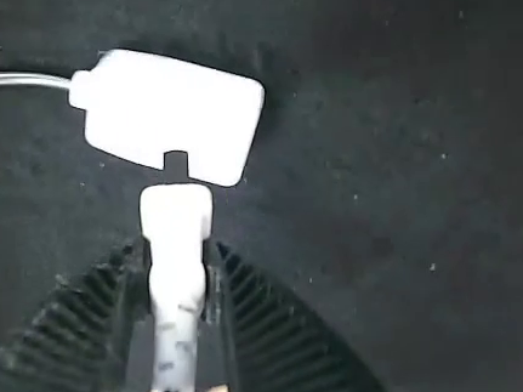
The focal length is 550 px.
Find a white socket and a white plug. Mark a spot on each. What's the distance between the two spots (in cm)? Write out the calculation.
White socket: at (170, 118), depth: about 16.1 cm
White plug: at (176, 215), depth: about 12.5 cm
Offset in the image plane: about 2.6 cm
Depth offset = 16.1 - 12.5 = 3.6 cm
Straight-line distance = sqrt(offset in the image plane^2 + depth offset^2) = sqrt(2.6^2 + 3.6^2) = 4.4 cm
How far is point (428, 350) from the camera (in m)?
0.23
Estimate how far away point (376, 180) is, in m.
0.19
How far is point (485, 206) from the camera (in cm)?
19.4
